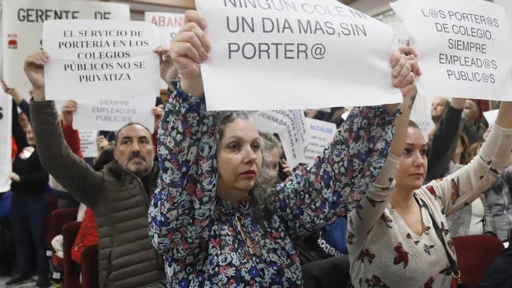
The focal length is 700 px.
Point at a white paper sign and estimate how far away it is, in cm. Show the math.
Location: (100, 59)
Edge pixels: (50, 57), (159, 63)
Size in the image = √((159 - 50)² + (63 - 57)²) = 109 px
Physical size ≈ 41.7 cm
Distance = focal length · physical size / size in the image = 700 · 41.7 / 109 = 267.8 cm
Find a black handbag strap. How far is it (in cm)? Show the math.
Location: (443, 242)
Edge pixels: (419, 197), (459, 283)
Size in the image = √((459 - 419)² + (283 - 197)²) = 95 px
Physical size ≈ 27.8 cm
Distance = focal length · physical size / size in the image = 700 · 27.8 / 95 = 204.8 cm
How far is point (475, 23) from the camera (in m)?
2.017
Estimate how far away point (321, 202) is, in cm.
184.8
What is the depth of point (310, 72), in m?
1.682
